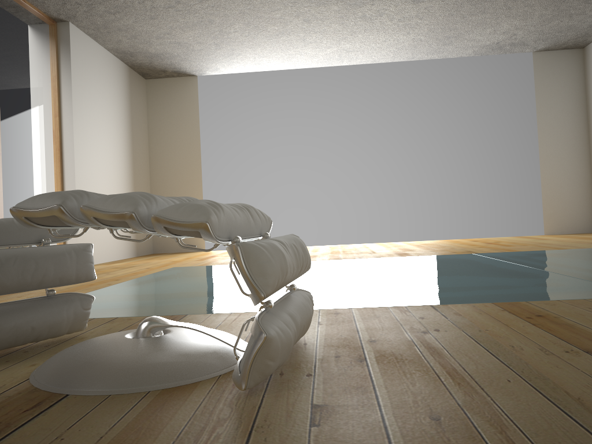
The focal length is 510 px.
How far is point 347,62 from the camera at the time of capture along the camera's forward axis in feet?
22.6

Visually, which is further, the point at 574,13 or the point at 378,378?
the point at 574,13

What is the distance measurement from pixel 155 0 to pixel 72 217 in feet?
13.8

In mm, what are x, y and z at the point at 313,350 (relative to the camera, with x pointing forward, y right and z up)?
(1332, 46, -374)

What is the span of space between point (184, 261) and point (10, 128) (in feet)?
6.39

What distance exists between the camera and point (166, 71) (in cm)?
689

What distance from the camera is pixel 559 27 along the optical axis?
5.98m

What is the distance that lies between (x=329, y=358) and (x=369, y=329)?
340mm

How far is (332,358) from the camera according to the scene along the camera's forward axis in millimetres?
1244

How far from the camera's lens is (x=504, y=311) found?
67.6 inches

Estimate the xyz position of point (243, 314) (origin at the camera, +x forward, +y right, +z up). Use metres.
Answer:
(1.93, -0.20, -0.40)

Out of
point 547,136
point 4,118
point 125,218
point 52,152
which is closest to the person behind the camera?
point 125,218

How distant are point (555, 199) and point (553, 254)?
333 centimetres

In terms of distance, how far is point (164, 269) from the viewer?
13.9 ft

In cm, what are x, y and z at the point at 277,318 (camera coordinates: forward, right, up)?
(112, -4, -24)

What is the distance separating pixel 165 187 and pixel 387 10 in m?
3.77

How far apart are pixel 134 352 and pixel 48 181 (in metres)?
4.21

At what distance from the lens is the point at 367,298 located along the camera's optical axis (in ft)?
7.11

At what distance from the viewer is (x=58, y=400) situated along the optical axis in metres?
1.03

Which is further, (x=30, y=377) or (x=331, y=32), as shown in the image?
(x=331, y=32)

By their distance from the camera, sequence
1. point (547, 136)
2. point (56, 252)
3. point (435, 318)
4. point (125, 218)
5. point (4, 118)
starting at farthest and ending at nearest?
point (547, 136), point (4, 118), point (435, 318), point (56, 252), point (125, 218)

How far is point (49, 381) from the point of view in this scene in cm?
113

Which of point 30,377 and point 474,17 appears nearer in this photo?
point 30,377
